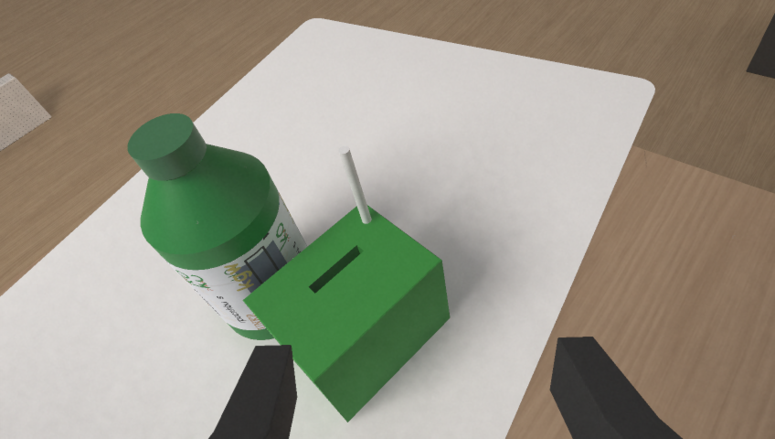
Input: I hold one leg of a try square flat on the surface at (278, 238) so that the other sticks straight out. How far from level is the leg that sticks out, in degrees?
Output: 0°.
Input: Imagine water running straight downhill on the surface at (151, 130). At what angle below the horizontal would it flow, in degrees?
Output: 0°.
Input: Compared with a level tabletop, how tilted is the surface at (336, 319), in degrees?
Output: 0°.
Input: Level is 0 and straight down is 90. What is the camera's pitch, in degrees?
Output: 51°.
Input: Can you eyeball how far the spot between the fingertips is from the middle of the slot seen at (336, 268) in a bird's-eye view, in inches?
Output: 4 inches.
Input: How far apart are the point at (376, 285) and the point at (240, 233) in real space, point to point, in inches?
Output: 3 inches.
